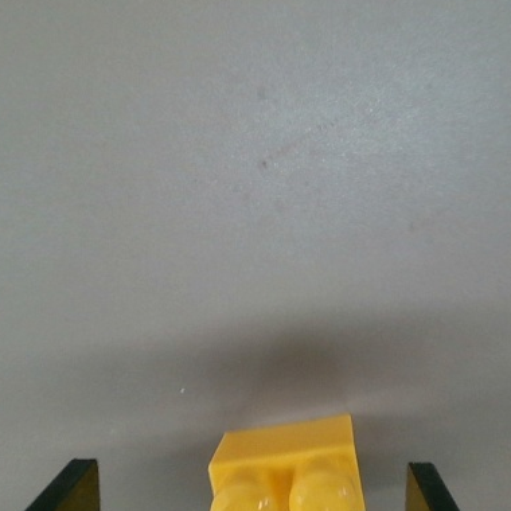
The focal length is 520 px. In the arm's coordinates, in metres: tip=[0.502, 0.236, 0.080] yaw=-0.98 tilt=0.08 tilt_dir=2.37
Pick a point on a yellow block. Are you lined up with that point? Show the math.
Yellow block: pixel (281, 475)
Going straight down, the gripper lands at: (279, 388)
Offset right in the picture ~ 0.004 m
Offset up in the picture ~ -0.025 m
Picture right, in the arm's axes = (cos(yaw), sin(yaw)) = (cos(-0.98), sin(-0.98)) = (0.557, -0.830)
Picture up, in the arm's axes = (-sin(yaw), cos(yaw)) = (0.830, 0.557)
Move = offset right * picture right + offset up * picture up = 0.004 * (0.557, -0.830) + (-0.025) * (0.830, 0.557) = (-0.019, -0.017) m
New position = tip + move = (0.502, 0.236) + (-0.019, -0.017) = (0.483, 0.219) m
Length of the move = sqrt((-0.019)**2 + (-0.017)**2) = 0.025 m
Lined up (within 0.02 m)? 0.025 >= 0.02, so no
